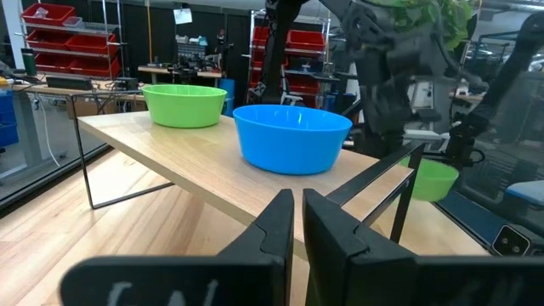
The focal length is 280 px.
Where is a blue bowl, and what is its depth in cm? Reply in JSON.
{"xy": [291, 136], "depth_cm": 22.8}
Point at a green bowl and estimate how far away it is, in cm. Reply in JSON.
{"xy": [184, 105], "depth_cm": 36.2}
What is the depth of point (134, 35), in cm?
356.1
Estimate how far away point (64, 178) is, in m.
0.551
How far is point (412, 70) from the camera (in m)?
0.421
